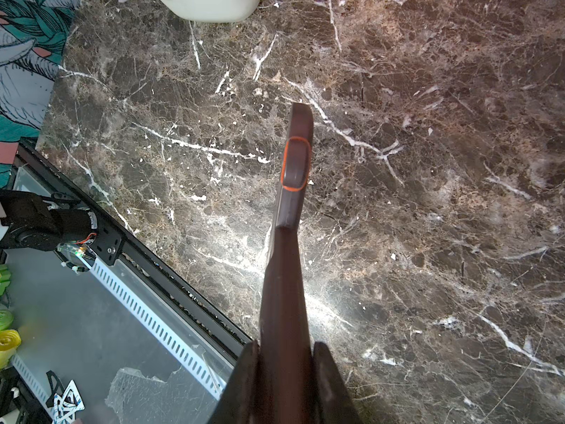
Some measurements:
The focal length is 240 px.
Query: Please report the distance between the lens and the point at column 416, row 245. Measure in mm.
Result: 309mm
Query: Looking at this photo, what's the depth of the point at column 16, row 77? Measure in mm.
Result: 550mm
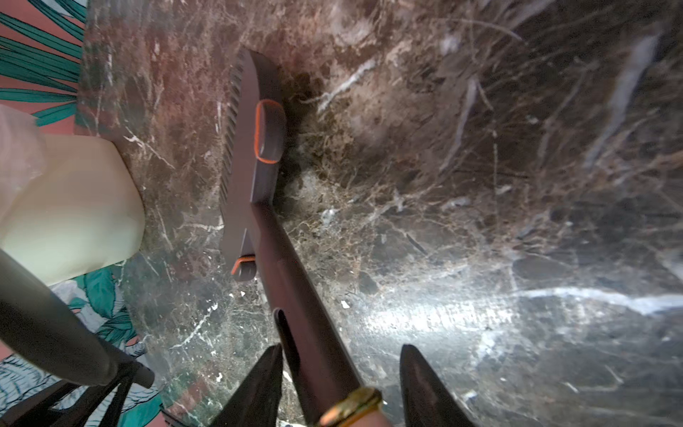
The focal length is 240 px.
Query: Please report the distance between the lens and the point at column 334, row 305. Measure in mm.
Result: 199mm
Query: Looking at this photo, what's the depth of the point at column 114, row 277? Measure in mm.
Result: 720mm
